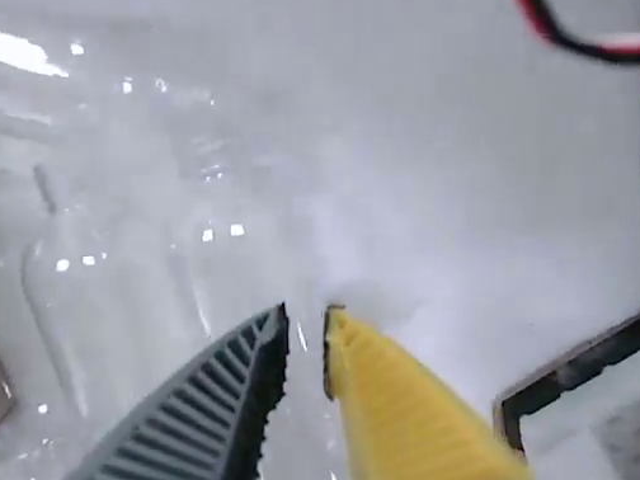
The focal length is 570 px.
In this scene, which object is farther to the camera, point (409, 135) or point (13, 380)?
point (13, 380)

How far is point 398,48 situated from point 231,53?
5.1cm

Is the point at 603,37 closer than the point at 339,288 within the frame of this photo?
Yes

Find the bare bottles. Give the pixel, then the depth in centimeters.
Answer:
[118, 300], 20.8 centimeters

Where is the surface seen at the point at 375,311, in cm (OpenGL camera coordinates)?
(1.9, -2.5, -19.6)

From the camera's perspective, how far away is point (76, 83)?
18.9cm

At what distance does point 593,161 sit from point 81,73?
163 millimetres

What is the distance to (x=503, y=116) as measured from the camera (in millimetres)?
173

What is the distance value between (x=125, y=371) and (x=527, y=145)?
0.162m

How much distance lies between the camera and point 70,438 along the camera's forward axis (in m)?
0.227

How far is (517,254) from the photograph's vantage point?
0.601 ft

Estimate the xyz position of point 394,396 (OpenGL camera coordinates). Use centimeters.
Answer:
(1.4, -3.0, -11.0)

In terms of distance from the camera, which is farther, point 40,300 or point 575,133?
point 40,300

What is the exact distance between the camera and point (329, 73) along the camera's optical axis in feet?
0.582

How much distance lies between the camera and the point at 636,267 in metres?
0.177

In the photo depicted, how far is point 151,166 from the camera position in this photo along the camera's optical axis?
0.194 metres

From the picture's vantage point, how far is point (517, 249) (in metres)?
0.183

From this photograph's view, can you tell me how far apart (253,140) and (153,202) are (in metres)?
0.042
